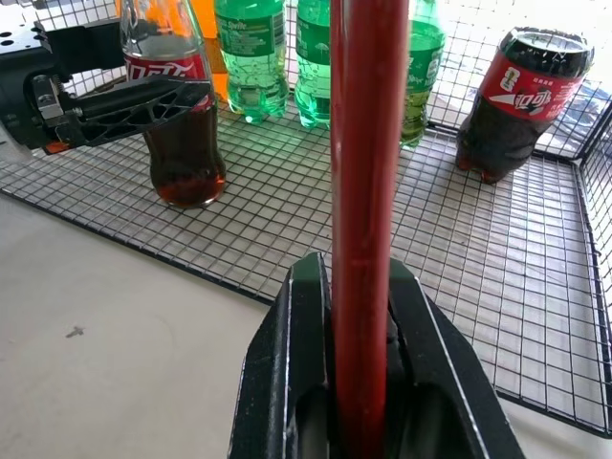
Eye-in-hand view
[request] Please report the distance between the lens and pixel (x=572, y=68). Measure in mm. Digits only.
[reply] 247
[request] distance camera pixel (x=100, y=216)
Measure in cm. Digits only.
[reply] 27.7
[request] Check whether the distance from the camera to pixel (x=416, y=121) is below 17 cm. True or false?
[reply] False.
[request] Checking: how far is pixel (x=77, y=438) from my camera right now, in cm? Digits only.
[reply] 17.5
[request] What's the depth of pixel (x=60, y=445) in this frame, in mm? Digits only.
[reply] 173
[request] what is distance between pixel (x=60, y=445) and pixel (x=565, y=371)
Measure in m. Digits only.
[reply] 0.261
